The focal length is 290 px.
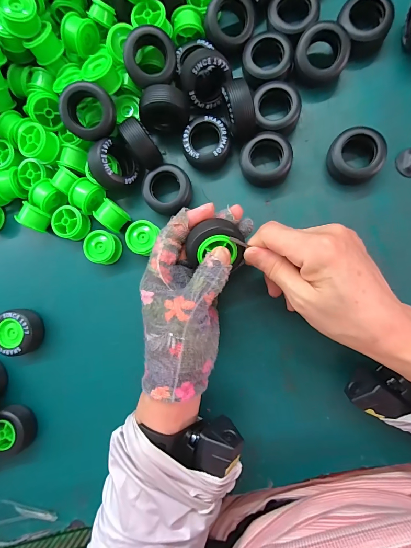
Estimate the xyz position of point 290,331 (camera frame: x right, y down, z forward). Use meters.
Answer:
(0.084, 0.057, 0.292)

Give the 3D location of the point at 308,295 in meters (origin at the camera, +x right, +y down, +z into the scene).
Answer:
(0.073, 0.015, 0.209)

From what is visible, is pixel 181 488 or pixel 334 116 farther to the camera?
pixel 334 116

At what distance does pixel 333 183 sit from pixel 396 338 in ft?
0.540

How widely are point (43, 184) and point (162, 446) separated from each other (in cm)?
27.3

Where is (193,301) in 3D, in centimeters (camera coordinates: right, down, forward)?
(-0.9, 2.1, 22.3)

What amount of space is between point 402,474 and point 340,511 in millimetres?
83

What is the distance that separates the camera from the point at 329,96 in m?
0.300

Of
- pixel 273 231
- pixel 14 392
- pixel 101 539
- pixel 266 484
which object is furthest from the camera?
pixel 14 392

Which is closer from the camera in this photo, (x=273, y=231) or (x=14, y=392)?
(x=273, y=231)

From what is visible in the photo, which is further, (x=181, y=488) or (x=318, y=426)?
(x=318, y=426)

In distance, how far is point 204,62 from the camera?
0.268m

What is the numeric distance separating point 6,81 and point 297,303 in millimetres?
374

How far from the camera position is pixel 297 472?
28.5 centimetres

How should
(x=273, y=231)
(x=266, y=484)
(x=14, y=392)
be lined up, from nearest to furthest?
(x=273, y=231)
(x=266, y=484)
(x=14, y=392)

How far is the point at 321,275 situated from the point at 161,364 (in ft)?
0.438

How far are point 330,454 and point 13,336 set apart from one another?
34.1 centimetres

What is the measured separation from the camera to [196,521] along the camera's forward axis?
0.255m

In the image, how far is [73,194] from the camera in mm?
298

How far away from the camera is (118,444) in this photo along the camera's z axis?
0.243 metres

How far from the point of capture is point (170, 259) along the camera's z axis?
0.246m

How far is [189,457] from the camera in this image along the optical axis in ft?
0.793

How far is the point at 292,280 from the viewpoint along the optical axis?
22.1 centimetres
